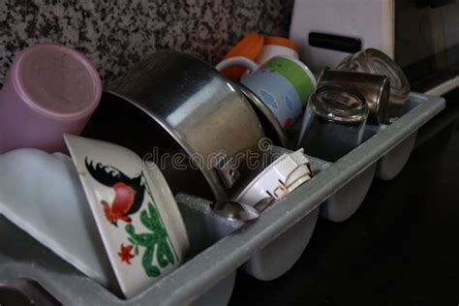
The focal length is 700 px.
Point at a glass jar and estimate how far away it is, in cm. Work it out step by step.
Pixel: (333, 122)
Edges: (315, 156), (351, 89)
Apparent span = √((351 - 315)² + (156 - 89)²) = 76 px
True span ≈ 8.2 cm
Depth = focal length × true span / apparent span = 700 × 8.2 / 76 = 75.5 cm
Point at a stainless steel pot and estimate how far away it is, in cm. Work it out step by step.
Pixel: (182, 123)
Edges: (110, 84), (256, 158)
Apparent span = √((256 - 110)² + (158 - 84)²) = 164 px
True span ≈ 15.8 cm
Depth = focal length × true span / apparent span = 700 × 15.8 / 164 = 67.4 cm
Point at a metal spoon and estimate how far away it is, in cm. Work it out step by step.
Pixel: (235, 210)
Edges: (211, 206), (259, 215)
Apparent span = √((259 - 211)² + (215 - 206)²) = 49 px
True span ≈ 4.2 cm
Depth = focal length × true span / apparent span = 700 × 4.2 / 49 = 60.0 cm
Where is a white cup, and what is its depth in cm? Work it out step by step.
Pixel: (277, 179)
Edges: (235, 200), (308, 160)
Apparent span = √((308 - 235)² + (200 - 160)²) = 83 px
True span ≈ 7.8 cm
Depth = focal length × true span / apparent span = 700 × 7.8 / 83 = 65.8 cm
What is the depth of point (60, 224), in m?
0.557
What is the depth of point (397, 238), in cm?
75.3
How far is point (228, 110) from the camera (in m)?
0.679
